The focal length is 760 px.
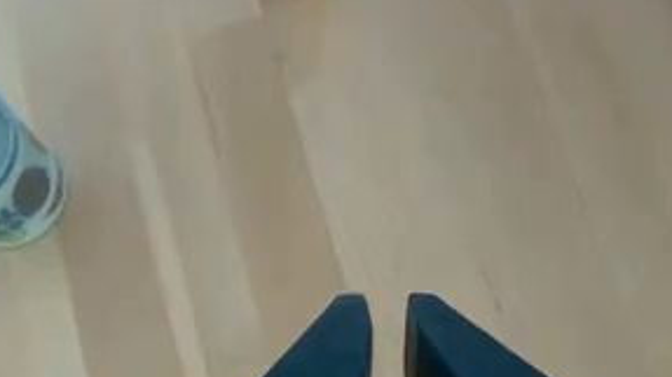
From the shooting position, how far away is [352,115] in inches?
17.06

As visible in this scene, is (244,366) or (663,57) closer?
(244,366)

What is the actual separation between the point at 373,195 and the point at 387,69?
7.7 cm

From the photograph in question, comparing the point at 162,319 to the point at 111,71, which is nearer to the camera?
the point at 162,319

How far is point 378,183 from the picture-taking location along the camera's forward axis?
1.388 ft

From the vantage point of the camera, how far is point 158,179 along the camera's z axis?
0.418 metres

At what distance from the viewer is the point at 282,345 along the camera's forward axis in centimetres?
39.7

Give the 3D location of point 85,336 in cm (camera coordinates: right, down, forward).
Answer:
(-13.2, 7.8, 39.3)

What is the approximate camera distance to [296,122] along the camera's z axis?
1.412 feet

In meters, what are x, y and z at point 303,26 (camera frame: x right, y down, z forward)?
(-0.020, -0.095, 0.447)

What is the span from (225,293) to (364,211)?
0.286ft

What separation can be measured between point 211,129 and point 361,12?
0.372 feet

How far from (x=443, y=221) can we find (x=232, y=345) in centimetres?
13.2

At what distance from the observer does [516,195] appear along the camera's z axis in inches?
16.73

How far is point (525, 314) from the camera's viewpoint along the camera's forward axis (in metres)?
0.407

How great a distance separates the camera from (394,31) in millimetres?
449

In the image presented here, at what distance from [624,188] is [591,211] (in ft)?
0.079

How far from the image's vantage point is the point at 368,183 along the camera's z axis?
0.423 metres

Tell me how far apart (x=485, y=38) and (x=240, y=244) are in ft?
0.616

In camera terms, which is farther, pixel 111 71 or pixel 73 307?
pixel 111 71

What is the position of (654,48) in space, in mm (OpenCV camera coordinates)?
(188, -83, 453)
